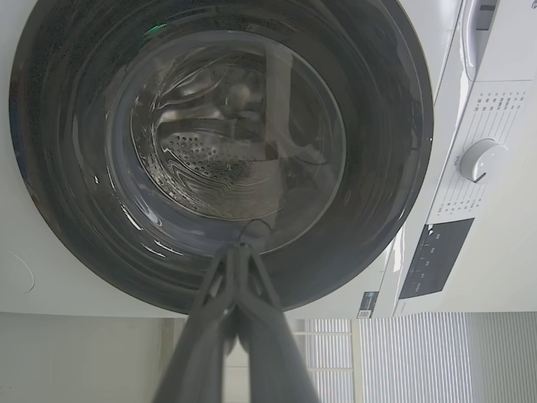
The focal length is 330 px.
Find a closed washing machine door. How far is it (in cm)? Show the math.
Location: (59, 154)
Opposite edges: (20, 156), (428, 156)
Size in pixels = 428 - 20 = 408 px
Real size ≈ 48.4 cm
Depth = focal length × real size / size in pixels = 330 × 48.4 / 408 = 39.1 cm
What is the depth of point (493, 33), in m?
0.35
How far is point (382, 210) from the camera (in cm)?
42.3
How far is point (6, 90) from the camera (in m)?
0.38
